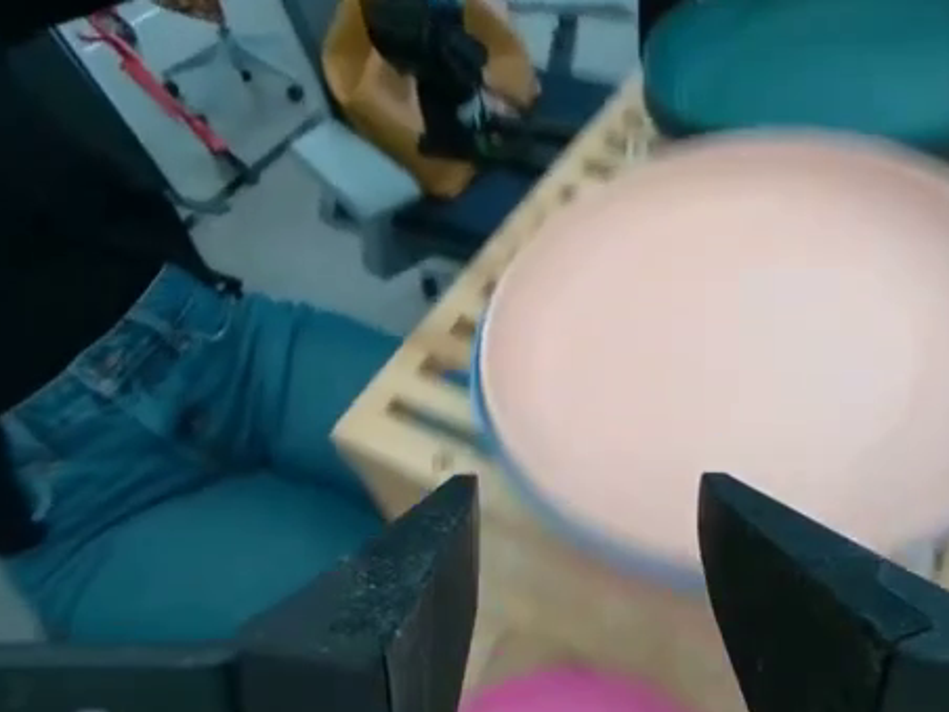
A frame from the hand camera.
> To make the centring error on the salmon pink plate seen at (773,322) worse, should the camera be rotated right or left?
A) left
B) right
A) left
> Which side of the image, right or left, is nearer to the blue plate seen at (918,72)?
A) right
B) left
A) right
